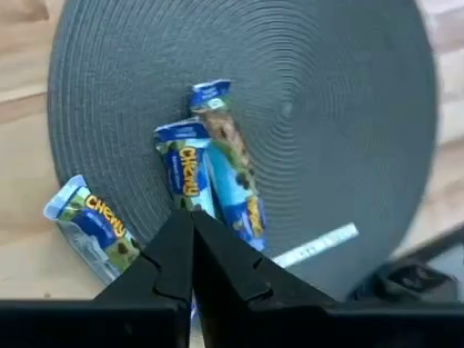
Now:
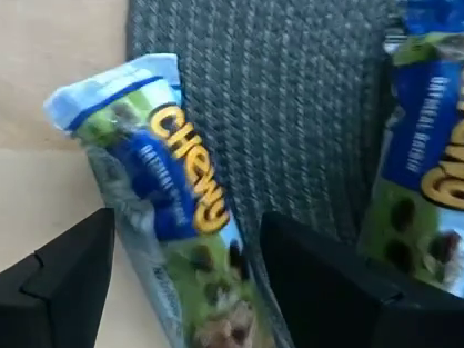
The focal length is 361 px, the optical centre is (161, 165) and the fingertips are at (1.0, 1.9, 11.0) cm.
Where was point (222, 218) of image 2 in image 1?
[123, 230]
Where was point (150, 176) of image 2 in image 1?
[93, 224]
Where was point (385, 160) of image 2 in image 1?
[171, 188]
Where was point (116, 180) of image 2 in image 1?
[76, 233]
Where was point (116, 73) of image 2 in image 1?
[63, 190]
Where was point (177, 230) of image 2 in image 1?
[109, 241]
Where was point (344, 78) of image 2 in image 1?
[147, 162]
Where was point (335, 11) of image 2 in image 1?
[135, 140]
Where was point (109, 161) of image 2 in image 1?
[72, 226]
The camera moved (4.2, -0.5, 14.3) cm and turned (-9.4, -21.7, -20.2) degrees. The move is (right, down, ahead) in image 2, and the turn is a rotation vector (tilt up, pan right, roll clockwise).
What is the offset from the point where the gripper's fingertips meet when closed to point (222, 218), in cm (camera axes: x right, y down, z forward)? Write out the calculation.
Same point in image 1: (123, 230)
Lens distortion: small
With the camera's turn undone = (123, 230) rotated by (9.4, 21.7, 20.2) degrees = (249, 179)
Parallax in y = 179 - 218 = -39 px
Pixels from centre = 179 - 165 = 14 px
Depth = (focal length * move down - pixels from centre * move ahead) / parallax = (361 * (-0.5) - 14 * 14.3) / (-39) = (-180.5 - 200.2) / (-39) = -380.7 / (-39) = 9.8 cm
Right of the camera = (x - centre x) * depth / focal length = (222 - 161) * 9.8 / 361 = 1.7 cm
Down from the camera = (y - centre y) * depth / focal length = (218 - 165) * 9.8 / 361 = 1.4 cm
Offset = (right, down, depth) - fingertips = (1.7, 1.4, 9.8) - (1.0, 1.9, 11.0) = (0.7, -0.5, -1.2) cm
If I closed now, would that point be between the fingertips? yes
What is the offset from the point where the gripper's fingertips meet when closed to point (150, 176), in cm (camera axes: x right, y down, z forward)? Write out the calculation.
Same point in image 1: (93, 224)
Lens distortion: small
With the camera's turn undone = (93, 224) rotated by (9.4, 21.7, 20.2) degrees = (223, 162)
Parallax in x = 223 - 150 = 73 px
Pixels from centre = 223 - 161 = 62 px
Depth = (focal length * move right - pixels from centre * move ahead) / parallax = (361 * 4.2 - 62 * 14.3) / 73 = (1516.2 - 886.6) / 73 = 629.6 / 73 = 8.6 cm
Right of the camera = (x - centre x) * depth / focal length = (150 - 161) * 8.6 / 361 = -0.3 cm
Down from the camera = (y - centre y) * depth / focal length = (176 - 165) * 8.6 / 361 = 0.3 cm
Offset = (right, down, depth) - fingertips = (-0.3, 0.3, 8.6) - (1.0, 1.9, 11.0) = (-1.3, -1.6, -2.4) cm
If I closed now, would that point be between the fingertips? no
